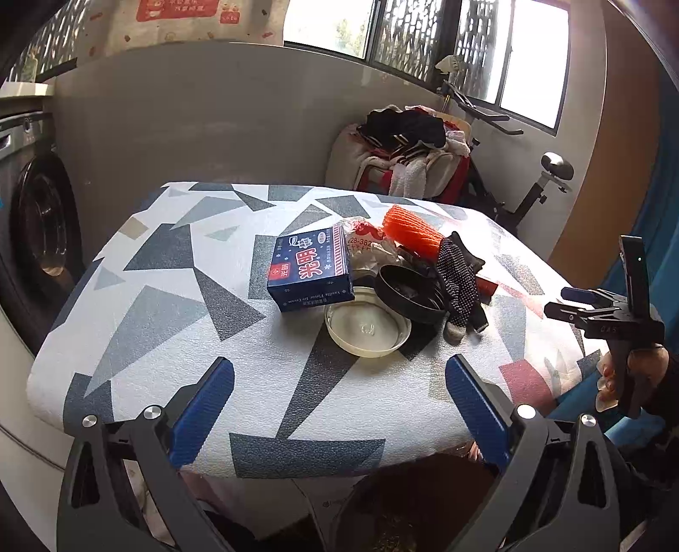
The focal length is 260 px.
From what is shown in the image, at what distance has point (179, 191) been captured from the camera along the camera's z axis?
0.481 m

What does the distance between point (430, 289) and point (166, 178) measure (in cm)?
109.6

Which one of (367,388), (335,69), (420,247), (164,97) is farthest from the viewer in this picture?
(335,69)

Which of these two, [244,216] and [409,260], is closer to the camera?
[409,260]

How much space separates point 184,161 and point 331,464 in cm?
115.2

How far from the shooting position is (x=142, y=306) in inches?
9.15

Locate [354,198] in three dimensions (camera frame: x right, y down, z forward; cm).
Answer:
(3.9, -19.5, 58.6)

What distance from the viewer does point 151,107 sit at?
631mm

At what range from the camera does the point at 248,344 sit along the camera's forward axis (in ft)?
0.749

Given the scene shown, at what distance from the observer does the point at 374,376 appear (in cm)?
22.3

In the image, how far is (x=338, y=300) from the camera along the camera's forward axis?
0.257 metres

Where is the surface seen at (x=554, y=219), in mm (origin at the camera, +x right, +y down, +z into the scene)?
(1210, -353, 1048)

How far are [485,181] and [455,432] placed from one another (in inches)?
67.55

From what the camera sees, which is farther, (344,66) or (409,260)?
(344,66)

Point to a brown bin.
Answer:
(425, 505)

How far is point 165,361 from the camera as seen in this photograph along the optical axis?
192mm

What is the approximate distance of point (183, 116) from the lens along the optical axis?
743mm

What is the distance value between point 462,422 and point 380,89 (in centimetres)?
156.7

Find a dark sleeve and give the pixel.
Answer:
[666,391]
